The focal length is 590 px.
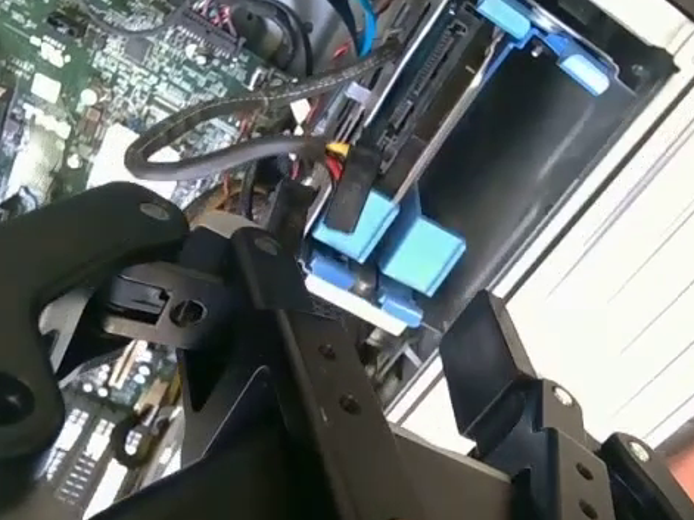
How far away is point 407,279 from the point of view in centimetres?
21.8

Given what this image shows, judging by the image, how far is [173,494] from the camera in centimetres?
6.6

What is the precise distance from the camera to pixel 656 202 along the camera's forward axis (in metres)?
0.362

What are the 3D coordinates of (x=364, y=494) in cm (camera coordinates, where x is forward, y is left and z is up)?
(6.7, -0.2, -2.7)

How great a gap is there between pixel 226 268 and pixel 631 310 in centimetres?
36.5

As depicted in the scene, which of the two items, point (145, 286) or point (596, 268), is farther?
point (596, 268)

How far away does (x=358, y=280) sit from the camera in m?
0.224

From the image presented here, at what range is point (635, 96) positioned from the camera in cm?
18.2

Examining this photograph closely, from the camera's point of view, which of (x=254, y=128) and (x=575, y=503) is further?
(x=254, y=128)

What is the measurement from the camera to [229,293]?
10.8 cm

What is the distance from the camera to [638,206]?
36.5cm

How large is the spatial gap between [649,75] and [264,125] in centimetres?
19.8

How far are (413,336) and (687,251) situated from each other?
23.8cm

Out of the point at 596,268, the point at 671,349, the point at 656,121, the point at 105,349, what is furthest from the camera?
the point at 671,349

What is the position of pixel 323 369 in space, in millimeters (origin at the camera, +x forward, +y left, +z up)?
(84, 3, -16)

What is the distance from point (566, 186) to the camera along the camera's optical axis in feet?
0.653

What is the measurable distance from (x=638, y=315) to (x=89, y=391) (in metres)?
0.397

